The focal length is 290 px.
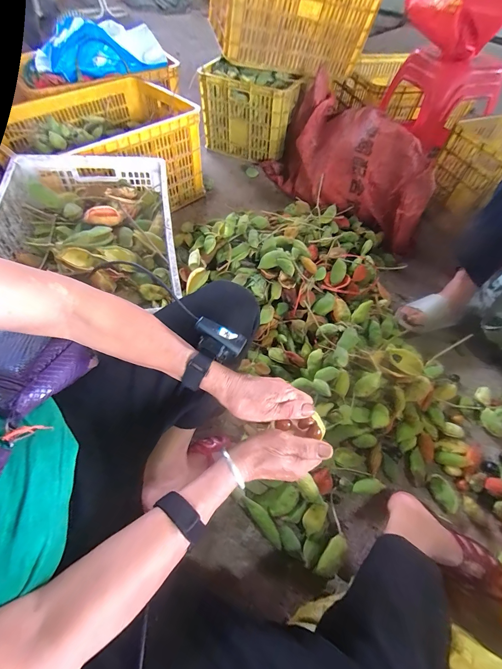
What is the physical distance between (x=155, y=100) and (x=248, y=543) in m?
1.583

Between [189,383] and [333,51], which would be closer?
[189,383]

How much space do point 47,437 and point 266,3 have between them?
1591 mm

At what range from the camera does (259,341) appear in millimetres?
869

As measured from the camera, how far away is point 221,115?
142.2cm

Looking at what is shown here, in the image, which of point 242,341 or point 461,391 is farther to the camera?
point 461,391

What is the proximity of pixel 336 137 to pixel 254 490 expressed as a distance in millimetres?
1323

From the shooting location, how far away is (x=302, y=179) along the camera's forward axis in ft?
4.169

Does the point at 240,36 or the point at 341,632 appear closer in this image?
the point at 341,632

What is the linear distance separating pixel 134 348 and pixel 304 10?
61.23 inches

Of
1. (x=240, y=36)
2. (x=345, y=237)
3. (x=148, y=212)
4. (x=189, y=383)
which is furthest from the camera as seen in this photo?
(x=240, y=36)

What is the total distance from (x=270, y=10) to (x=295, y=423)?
1540 millimetres

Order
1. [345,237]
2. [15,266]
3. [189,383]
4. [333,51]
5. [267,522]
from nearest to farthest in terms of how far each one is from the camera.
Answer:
[15,266] < [189,383] < [267,522] < [345,237] < [333,51]

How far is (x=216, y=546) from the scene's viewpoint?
605 mm

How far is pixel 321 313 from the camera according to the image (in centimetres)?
87.1

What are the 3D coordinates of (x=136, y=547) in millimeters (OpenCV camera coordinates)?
(-114, 211, 293)

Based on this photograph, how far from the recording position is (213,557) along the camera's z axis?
59.5cm

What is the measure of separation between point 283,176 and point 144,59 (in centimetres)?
72.9

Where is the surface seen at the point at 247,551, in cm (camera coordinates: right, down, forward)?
(-0.7, 45.4, 61.7)

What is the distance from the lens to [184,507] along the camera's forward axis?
1.037 ft

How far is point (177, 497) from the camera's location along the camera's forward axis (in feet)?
1.067

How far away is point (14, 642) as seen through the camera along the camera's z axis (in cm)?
20.9

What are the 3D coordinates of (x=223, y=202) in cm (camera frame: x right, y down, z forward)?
(-12.3, -59.7, 133.1)
